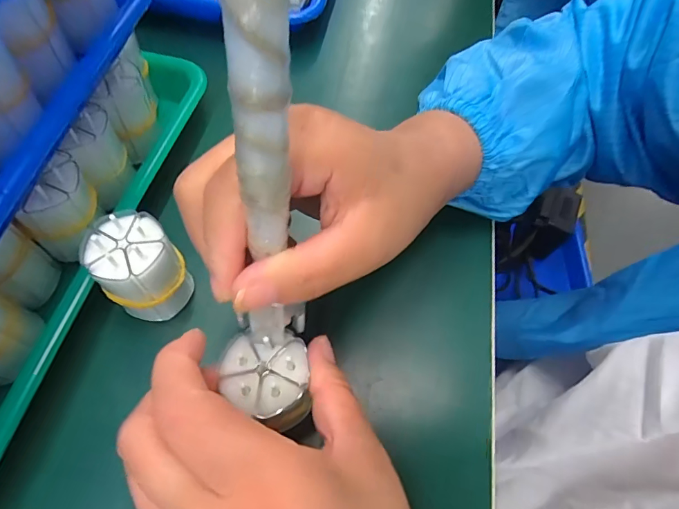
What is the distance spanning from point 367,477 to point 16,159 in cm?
20.7

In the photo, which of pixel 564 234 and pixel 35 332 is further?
pixel 564 234

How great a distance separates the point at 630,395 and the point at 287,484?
0.512 feet

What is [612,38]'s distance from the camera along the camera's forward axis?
10.31 inches

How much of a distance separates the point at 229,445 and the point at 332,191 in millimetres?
94

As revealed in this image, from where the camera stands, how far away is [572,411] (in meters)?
0.207

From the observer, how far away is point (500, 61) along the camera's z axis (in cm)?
24.7

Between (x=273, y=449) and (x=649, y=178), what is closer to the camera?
(x=273, y=449)

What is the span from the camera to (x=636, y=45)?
0.247m

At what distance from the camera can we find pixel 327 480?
0.141 metres

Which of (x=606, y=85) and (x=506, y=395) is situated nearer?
(x=606, y=85)

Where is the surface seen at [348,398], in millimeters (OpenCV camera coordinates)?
(4, 61, 178)

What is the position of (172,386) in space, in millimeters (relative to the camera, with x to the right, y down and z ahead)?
(-56, 45, 142)

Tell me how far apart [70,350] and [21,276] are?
1.85 inches

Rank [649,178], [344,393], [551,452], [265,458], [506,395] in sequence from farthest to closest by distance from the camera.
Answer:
[506,395] > [649,178] > [551,452] > [344,393] > [265,458]

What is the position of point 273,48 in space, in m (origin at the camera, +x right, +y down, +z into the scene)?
(-0.016, -0.051, 0.105)

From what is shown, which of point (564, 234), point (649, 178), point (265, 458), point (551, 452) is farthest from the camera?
point (564, 234)

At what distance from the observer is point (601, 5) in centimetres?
27.2

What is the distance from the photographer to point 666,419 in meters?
0.170

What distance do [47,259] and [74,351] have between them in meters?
0.057

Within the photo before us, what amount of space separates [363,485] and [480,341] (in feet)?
0.537

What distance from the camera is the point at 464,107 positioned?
0.233 meters

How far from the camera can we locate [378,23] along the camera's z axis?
0.392m
